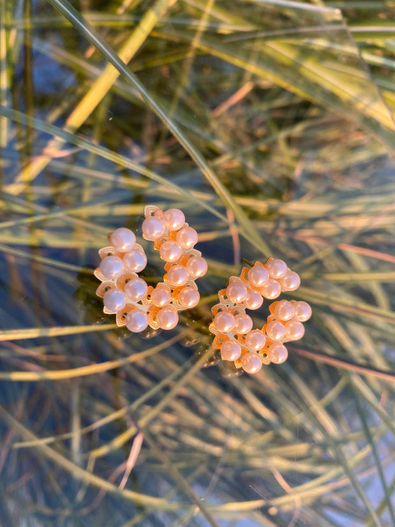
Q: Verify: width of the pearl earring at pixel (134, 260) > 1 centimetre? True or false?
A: true
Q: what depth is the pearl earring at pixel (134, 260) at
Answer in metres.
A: Estimated at 0.144 metres.
